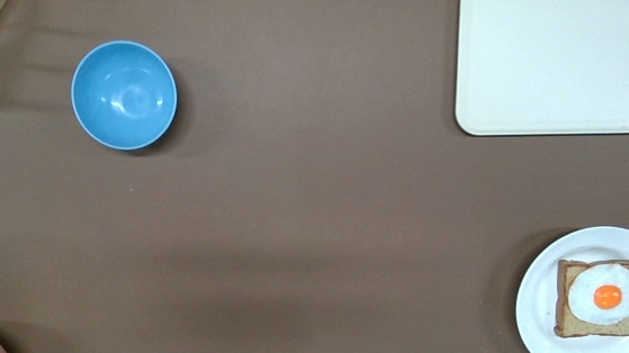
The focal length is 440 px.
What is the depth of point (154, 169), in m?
0.617
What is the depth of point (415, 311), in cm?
64.4
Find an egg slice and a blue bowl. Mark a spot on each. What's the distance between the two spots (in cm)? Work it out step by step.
Egg slice: at (600, 289), depth ~ 60.6 cm
Blue bowl: at (123, 83), depth ~ 58.3 cm
Difference in the image plane ~ 71.7 cm
Depth difference = 60.6 - 58.3 = 2.3 cm
Distance = sqrt(difference in the image plane**2 + depth difference**2) = sqrt(71.7**2 + 2.3**2) = 71.7 cm
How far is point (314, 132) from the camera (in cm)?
60.7
